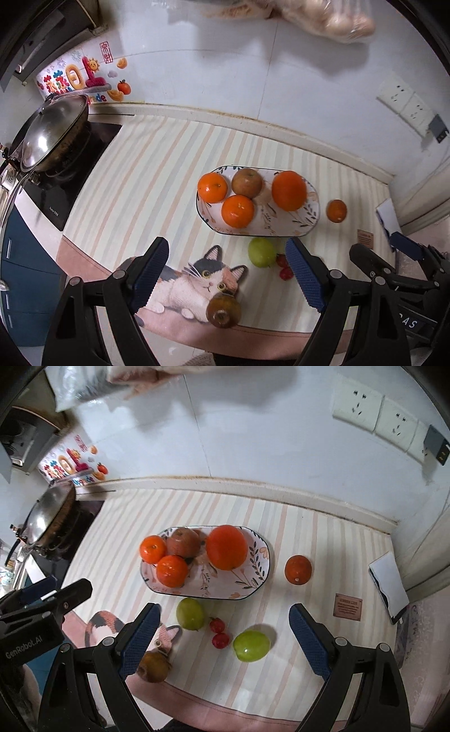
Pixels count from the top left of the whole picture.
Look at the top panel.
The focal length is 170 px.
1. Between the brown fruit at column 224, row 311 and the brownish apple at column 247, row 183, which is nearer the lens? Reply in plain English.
In the depth comparison of the brownish apple at column 247, row 183 and the brown fruit at column 224, row 311, the closer one is the brown fruit.
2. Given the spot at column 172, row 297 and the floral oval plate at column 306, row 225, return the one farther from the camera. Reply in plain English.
Comparing how far the spot at column 172, row 297 and the floral oval plate at column 306, row 225 are from the camera, the farther is the floral oval plate at column 306, row 225.
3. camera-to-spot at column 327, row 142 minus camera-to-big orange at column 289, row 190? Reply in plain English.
The distance from the camera to the spot at column 327, row 142 exceeds that to the big orange at column 289, row 190 by 10.7 cm.
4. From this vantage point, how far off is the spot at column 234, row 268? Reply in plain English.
The spot at column 234, row 268 lies at roughly 32.1 cm from the camera.
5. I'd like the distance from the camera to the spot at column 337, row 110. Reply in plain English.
The range from the camera to the spot at column 337, row 110 is 33.0 cm.
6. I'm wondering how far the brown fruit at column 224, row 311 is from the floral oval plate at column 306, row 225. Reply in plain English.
Straight-line distance, the floral oval plate at column 306, row 225 to the brown fruit at column 224, row 311: 24.4 cm.
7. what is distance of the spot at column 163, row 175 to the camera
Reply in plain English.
The spot at column 163, row 175 lies at roughly 40.9 cm from the camera.
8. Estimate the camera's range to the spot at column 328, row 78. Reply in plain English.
The distance between the lens and the spot at column 328, row 78 is 26.9 cm.
